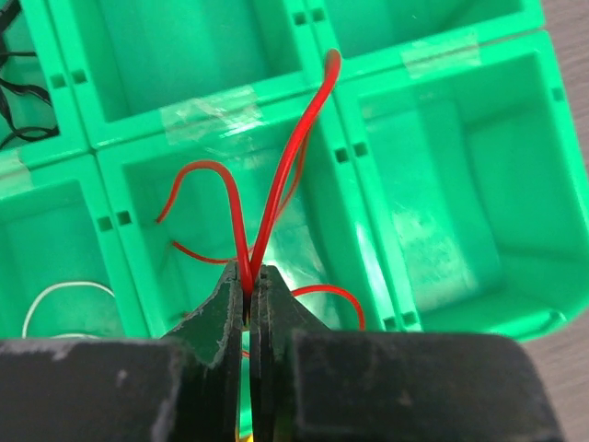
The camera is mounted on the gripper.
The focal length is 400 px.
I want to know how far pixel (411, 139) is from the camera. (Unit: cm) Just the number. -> 28.8
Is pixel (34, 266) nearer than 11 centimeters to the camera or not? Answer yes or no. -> No
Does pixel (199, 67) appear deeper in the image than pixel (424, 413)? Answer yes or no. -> Yes
